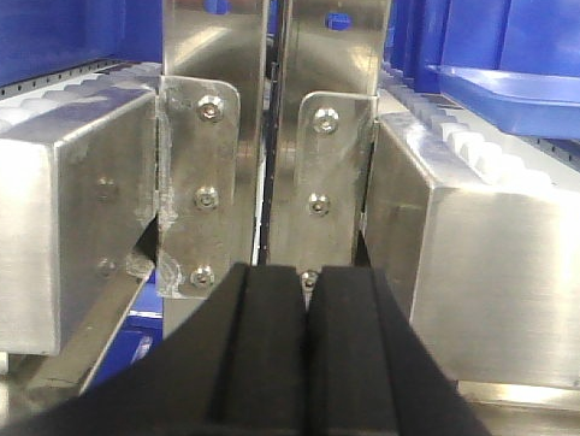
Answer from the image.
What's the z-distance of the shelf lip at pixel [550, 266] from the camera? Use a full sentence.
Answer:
From the lens, the shelf lip at pixel [550, 266] is about 0.192 meters away.
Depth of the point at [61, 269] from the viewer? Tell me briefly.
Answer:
The depth of the point at [61, 269] is 0.189 meters.
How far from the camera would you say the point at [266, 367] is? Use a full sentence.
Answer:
Seen from the camera, the point at [266, 367] lies at a depth of 0.083 meters.
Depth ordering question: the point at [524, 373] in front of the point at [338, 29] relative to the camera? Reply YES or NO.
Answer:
YES.
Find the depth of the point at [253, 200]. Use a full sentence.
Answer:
From where the picture was taken, the point at [253, 200] is about 0.312 meters away.
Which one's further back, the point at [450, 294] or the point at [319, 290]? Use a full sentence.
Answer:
Between the point at [450, 294] and the point at [319, 290], the one lying at greater depth is the point at [450, 294].
